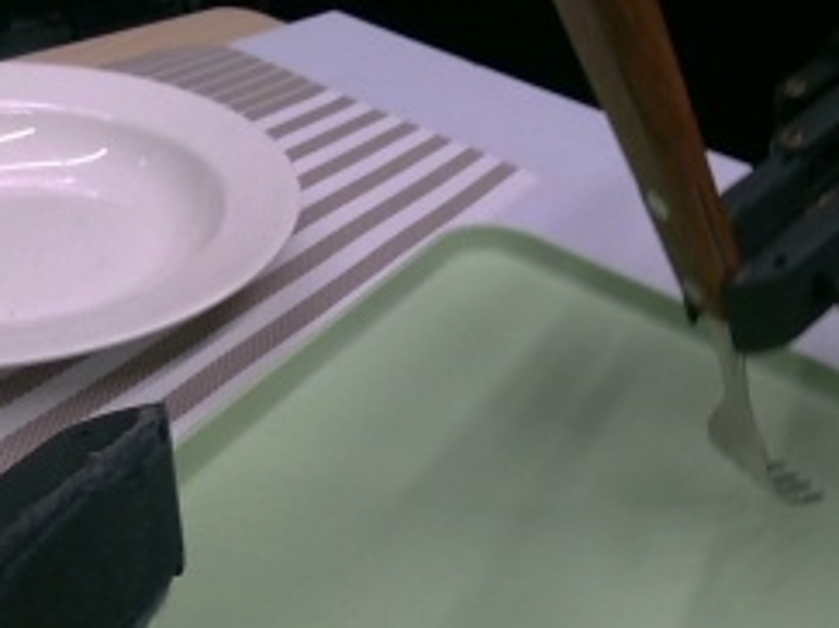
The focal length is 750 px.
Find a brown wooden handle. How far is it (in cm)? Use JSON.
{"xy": [647, 125], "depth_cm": 13.2}
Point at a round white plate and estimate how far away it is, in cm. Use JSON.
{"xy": [1, 215], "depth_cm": 30.4}
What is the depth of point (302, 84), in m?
0.467
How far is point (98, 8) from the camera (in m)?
2.215
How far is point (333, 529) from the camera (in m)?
0.227
